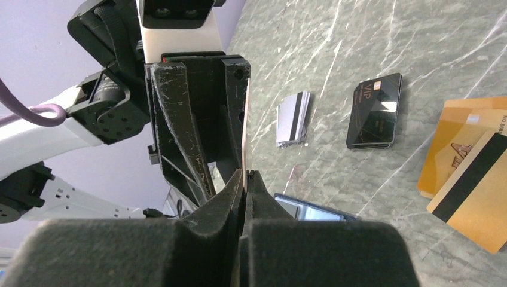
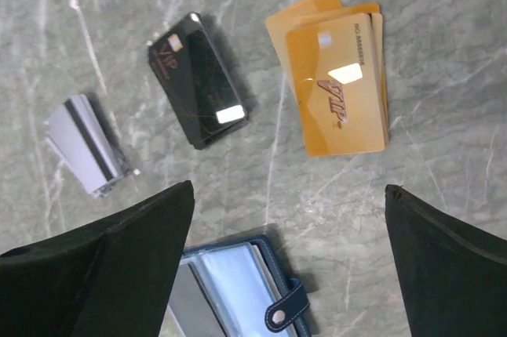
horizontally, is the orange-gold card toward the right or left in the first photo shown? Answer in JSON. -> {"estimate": "right"}
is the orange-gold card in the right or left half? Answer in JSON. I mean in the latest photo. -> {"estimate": "right"}
